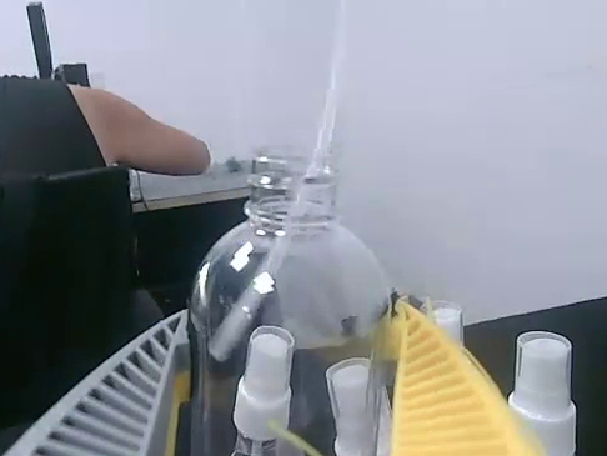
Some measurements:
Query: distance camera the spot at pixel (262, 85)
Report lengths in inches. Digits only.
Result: 80.8
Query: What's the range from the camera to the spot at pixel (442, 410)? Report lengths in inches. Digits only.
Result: 3.7
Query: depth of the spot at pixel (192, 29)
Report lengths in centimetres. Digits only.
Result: 193.4
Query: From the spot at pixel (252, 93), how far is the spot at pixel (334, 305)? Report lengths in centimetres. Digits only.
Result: 209.7
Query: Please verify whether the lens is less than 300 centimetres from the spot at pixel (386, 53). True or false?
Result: true
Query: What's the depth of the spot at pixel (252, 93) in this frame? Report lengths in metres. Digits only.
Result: 2.135
